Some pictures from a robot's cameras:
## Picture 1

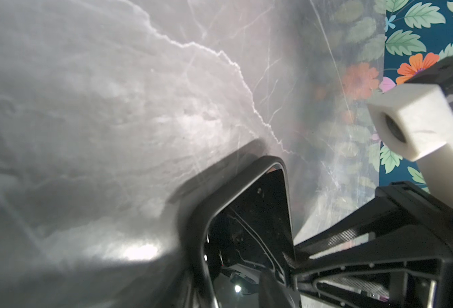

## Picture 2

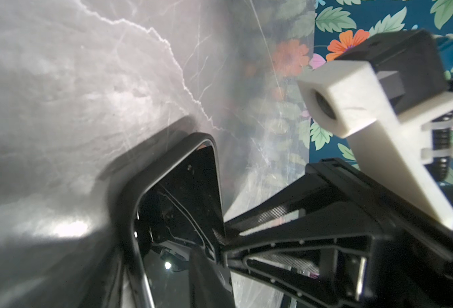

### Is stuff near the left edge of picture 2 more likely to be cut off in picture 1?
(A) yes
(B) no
B

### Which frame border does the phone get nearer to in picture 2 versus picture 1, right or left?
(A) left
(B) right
A

